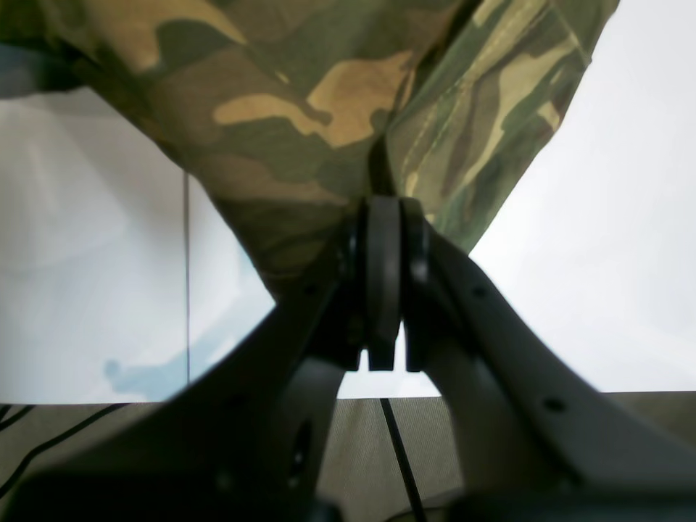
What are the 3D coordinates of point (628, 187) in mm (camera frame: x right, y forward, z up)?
(146, 191, 38)

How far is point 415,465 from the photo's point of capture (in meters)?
1.121

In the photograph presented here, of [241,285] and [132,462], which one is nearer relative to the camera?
[132,462]

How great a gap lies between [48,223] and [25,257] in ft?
0.055

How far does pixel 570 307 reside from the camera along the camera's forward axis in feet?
0.694

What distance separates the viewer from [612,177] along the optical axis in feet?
0.616

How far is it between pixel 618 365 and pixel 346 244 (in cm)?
23.0

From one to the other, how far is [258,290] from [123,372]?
0.223 feet

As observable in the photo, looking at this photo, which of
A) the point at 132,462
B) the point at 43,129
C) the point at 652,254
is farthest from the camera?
the point at 652,254

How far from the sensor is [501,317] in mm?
71

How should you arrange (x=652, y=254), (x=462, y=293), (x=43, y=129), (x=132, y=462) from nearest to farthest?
(x=132, y=462), (x=462, y=293), (x=43, y=129), (x=652, y=254)

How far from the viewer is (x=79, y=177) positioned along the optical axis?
0.516ft

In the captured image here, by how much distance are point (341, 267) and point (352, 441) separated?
3.659ft

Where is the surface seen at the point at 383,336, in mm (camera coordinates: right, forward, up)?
(9, 94, -18)

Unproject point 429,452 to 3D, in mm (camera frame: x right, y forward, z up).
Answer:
(235, 1111, -547)

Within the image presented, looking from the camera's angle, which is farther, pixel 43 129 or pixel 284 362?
pixel 43 129

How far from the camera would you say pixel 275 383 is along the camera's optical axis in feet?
0.203

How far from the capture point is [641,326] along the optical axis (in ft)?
0.738

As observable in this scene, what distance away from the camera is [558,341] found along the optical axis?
8.58 inches

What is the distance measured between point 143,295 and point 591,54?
0.220 m

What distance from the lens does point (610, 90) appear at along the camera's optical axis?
173 millimetres

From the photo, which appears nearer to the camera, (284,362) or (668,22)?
(284,362)

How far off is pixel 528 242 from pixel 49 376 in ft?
0.740
